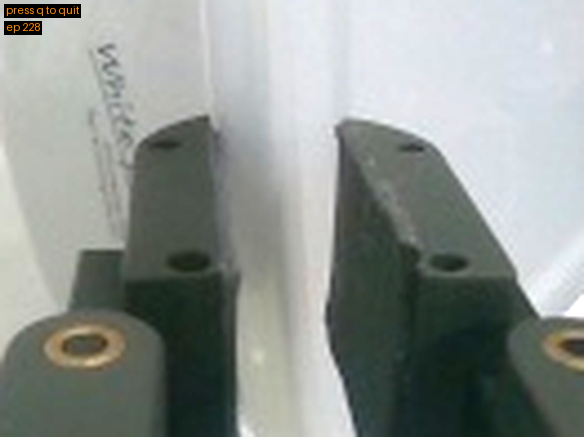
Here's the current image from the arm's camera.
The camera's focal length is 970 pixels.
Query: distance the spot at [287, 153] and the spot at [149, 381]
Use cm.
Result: That's roughly 5.5 centimeters.
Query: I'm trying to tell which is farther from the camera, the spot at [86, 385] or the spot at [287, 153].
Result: The spot at [287, 153] is further away.
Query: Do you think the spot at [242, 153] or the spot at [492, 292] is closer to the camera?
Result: The nearer one is the spot at [492, 292].
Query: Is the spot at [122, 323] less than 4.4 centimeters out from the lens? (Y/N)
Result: N
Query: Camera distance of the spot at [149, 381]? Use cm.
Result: Roughly 7.1 centimeters.
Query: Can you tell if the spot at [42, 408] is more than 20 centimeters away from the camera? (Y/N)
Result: N
